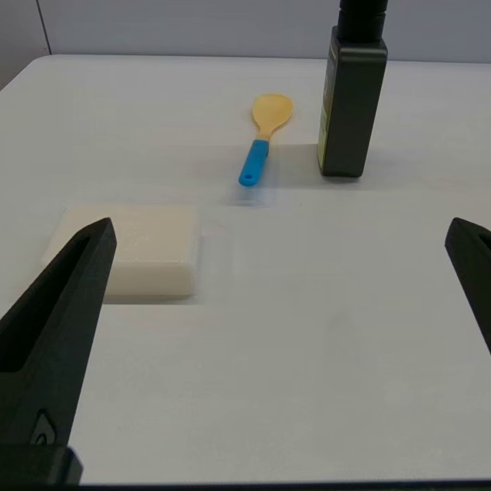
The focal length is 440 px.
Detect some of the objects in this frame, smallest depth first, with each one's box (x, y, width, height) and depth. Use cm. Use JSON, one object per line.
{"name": "white rectangular block", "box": [43, 205, 155, 92], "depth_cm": 24.7}
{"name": "black bottle", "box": [318, 0, 69, 177], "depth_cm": 29.7}
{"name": "yellow and blue spoon", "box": [239, 94, 54, 93], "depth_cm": 44.5}

